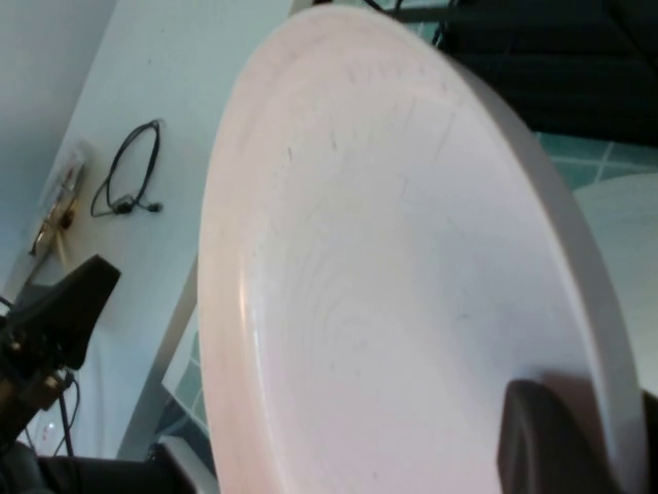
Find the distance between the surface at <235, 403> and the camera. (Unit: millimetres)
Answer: ~287 mm.
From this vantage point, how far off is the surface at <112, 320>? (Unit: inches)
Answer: ~30.1 in.
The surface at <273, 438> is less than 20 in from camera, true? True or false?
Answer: True.
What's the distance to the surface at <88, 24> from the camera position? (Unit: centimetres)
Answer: ~110.1 cm.
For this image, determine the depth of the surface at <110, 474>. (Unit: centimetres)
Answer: ~51.8 cm.
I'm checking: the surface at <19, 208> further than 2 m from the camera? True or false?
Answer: False.
